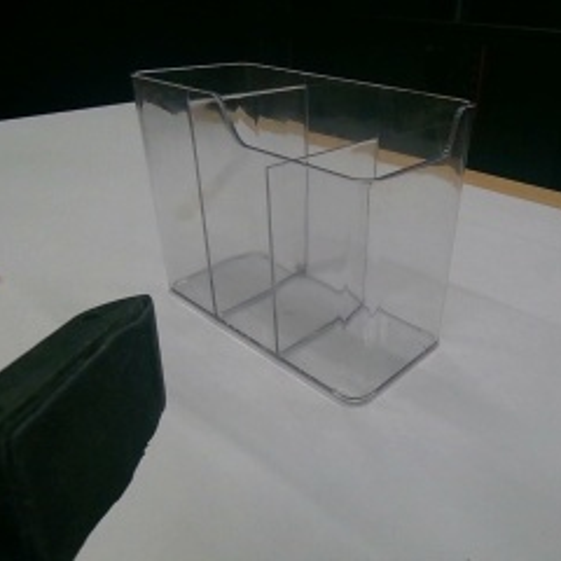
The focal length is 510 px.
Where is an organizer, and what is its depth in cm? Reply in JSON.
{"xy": [340, 246], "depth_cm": 15.5}
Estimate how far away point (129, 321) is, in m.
0.079
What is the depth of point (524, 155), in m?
1.820
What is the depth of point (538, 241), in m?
0.318
